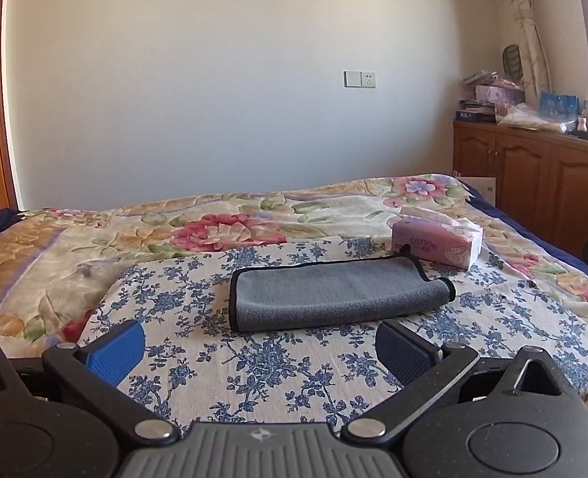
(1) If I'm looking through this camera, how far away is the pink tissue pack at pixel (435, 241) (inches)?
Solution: 23.1 inches
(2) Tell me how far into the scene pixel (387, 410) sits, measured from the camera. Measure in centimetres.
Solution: 6.8 centimetres
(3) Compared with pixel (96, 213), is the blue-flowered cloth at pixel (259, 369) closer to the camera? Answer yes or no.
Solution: yes
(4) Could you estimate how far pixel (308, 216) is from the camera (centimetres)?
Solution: 93.8 centimetres
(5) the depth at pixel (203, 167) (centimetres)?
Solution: 174.3 centimetres
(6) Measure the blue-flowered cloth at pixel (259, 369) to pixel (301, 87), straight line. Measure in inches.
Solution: 63.3 inches
